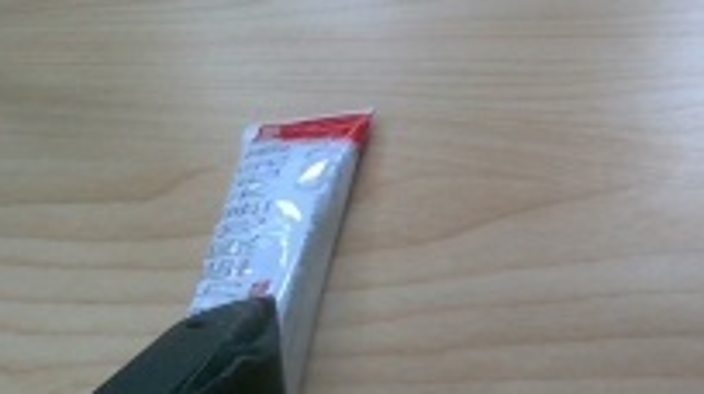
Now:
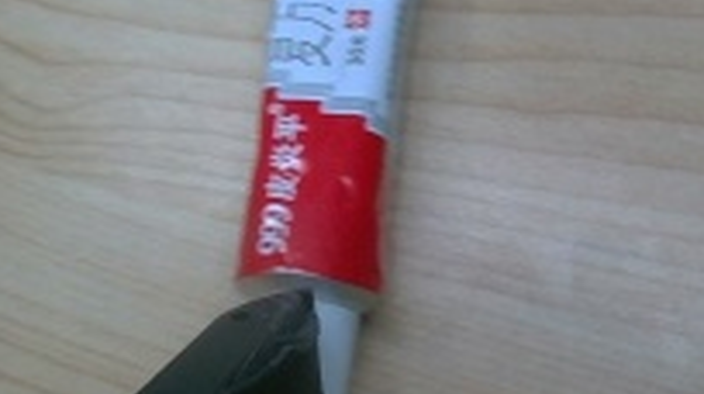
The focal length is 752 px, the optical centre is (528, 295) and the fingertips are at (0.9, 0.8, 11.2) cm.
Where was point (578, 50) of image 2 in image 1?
[457, 302]
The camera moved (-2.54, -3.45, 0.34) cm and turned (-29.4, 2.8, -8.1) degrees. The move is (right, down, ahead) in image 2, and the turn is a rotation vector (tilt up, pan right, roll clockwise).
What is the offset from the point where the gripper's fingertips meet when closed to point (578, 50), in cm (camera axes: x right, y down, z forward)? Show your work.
Match in image 1: (457, 302)
Lens distortion: small
Without the rotation = (457, 302) rotated by (29.4, -2.8, 8.1) degrees = (436, -135)
Shift in y = -135 - 50 = -185 px
Pixels from centre = -135 - 295 = -430 px
Depth = (focal length · move down - pixels from centre · move ahead) / shift = (752 · (-3.45) - (-430) · 0.34) / (-185) = (-2594.4 - (-146.2)) / (-185) = -2448.2 / (-185) = 13.2 cm
Right of the camera = (x - centre x) · depth / focal length = (578 - 528) · 13.2 / 752 = 0.9 cm
Down from the camera = (y - centre y) · depth / focal length = (50 - 295) · 13.2 / 752 = -4.3 cm
From the fingertips = (right, down, depth) - fingertips = (0.9, -4.3, 13.2) - (0.9, 0.8, 11.2) = (0.0, -5.1, 2.0) cm
Between the fingers? no
